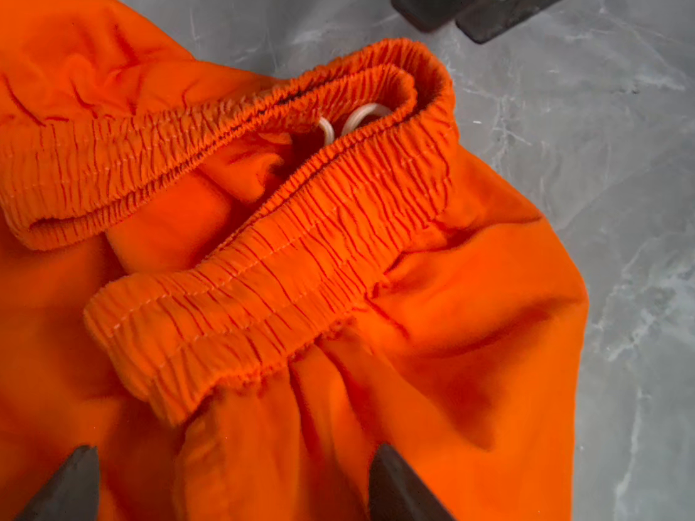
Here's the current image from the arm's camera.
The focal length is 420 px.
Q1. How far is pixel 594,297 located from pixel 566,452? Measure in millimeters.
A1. 69

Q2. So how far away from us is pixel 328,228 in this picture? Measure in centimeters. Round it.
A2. 16

